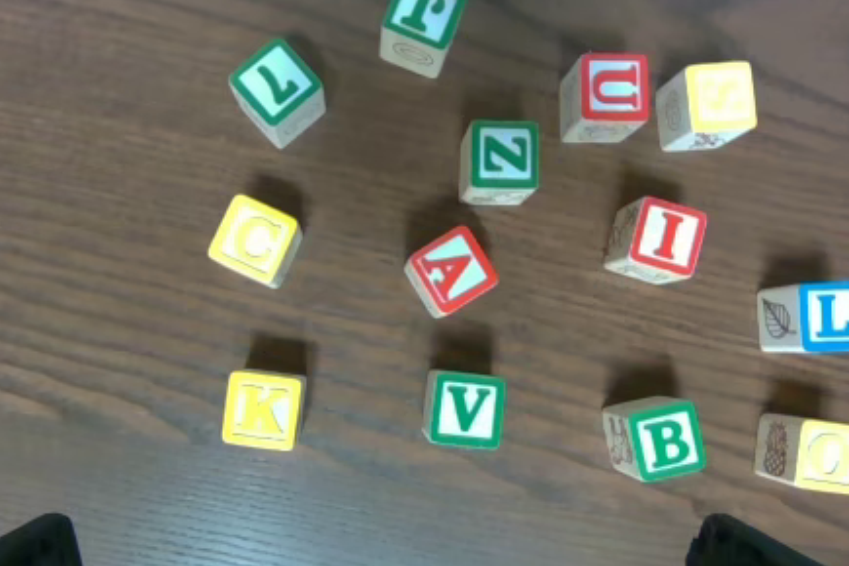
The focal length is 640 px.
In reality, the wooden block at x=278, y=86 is 3.7 centimeters wide.
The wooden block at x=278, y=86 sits 26.9 centimeters from the camera.
